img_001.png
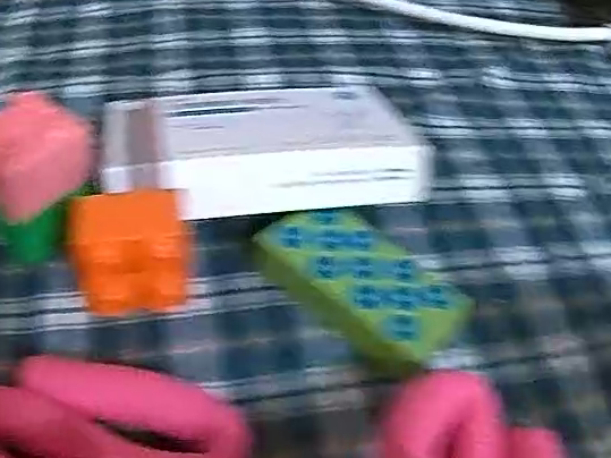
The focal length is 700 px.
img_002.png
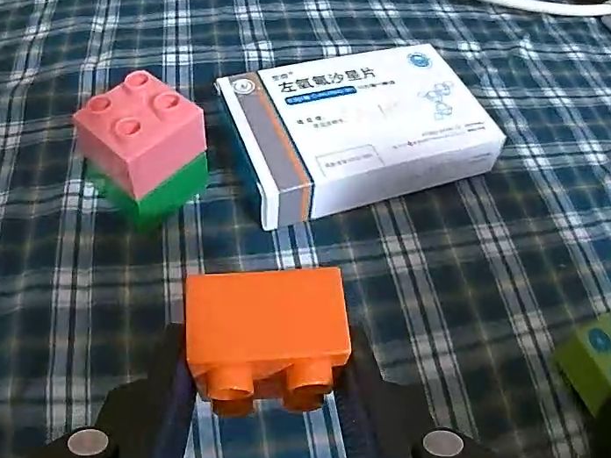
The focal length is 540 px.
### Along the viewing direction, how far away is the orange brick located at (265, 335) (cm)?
I'd say 9.9 centimetres.

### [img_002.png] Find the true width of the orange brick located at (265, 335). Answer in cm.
The orange brick located at (265, 335): about 3.1 centimetres.

